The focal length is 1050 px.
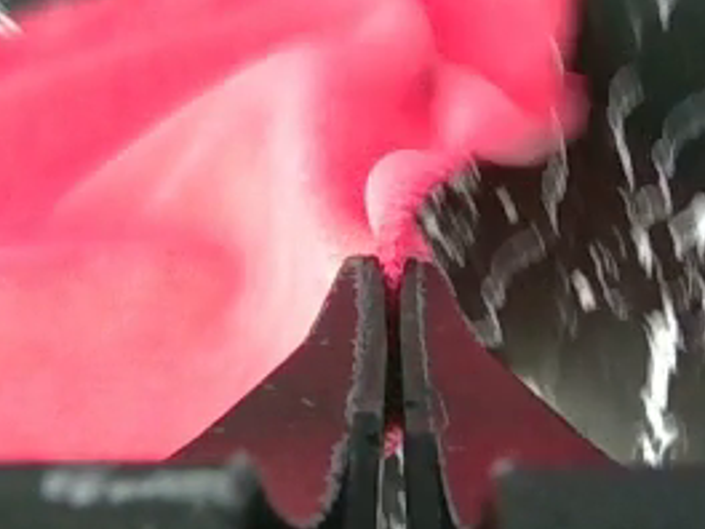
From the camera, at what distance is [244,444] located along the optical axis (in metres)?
0.086

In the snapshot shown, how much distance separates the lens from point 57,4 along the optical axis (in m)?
0.584

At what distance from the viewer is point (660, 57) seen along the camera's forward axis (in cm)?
42.0

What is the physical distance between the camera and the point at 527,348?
1.440ft

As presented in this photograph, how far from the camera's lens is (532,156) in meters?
0.444

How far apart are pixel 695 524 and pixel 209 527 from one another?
0.051 ft

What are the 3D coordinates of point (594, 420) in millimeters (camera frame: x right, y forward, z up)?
(97, 423, -62)

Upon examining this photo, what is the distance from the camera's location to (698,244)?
0.408 meters

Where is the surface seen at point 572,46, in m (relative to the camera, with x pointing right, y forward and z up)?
(0.095, 0.439, 0.094)

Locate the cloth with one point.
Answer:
(209, 113)

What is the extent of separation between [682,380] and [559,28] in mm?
153

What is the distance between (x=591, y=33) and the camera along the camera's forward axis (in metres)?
0.435

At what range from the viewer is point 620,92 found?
42.8cm
